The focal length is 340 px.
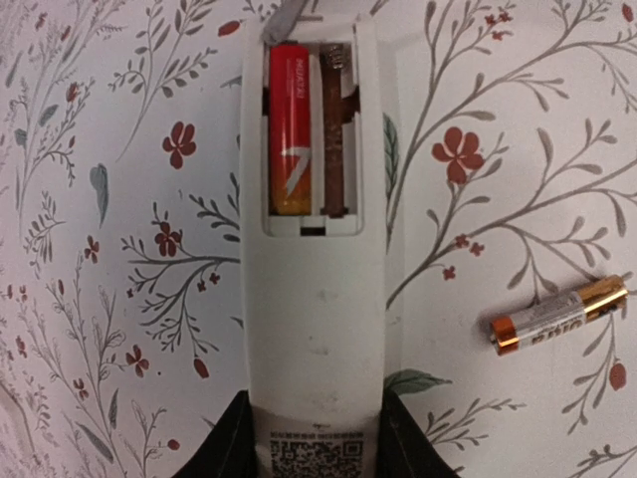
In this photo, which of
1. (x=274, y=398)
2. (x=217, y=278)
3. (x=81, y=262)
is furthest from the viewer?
(x=81, y=262)

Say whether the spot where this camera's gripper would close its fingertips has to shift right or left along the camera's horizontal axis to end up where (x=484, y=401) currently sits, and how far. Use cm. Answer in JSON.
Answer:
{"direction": "right", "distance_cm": 5.2}

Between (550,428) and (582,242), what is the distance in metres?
0.061

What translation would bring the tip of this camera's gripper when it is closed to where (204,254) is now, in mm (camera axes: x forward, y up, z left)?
(20, 45, 39)

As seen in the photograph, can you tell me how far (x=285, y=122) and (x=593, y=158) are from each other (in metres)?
0.091

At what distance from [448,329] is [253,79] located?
0.087 meters

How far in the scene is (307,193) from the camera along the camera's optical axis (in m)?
0.081

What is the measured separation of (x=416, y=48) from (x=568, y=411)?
0.415 feet

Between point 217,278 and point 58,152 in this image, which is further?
point 58,152

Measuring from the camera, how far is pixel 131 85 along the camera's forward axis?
12.4 cm

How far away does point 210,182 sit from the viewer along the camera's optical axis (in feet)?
0.368

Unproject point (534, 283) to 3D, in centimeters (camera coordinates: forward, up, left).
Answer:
(8.3, -1.4, -6.3)

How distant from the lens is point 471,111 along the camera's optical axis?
8.7 centimetres

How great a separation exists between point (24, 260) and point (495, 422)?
0.251 metres

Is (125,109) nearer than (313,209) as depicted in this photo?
No

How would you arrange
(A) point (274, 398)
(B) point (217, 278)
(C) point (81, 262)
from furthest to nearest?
(C) point (81, 262) → (B) point (217, 278) → (A) point (274, 398)

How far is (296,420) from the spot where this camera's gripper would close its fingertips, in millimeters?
17

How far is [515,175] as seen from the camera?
0.084 meters

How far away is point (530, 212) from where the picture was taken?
3.28 inches

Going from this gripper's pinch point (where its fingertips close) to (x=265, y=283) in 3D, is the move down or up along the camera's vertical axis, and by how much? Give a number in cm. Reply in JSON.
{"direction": "up", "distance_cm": 4.0}

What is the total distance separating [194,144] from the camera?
0.114 meters

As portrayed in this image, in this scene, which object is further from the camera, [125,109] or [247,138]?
[125,109]

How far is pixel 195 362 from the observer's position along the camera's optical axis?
0.384ft

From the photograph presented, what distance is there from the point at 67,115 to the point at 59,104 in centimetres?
1.5

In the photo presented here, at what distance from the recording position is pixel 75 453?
0.155 meters

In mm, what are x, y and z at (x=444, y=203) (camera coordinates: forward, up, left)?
(91, 9, -36)

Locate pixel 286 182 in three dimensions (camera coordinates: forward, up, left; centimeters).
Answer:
(8.0, 1.2, 0.7)
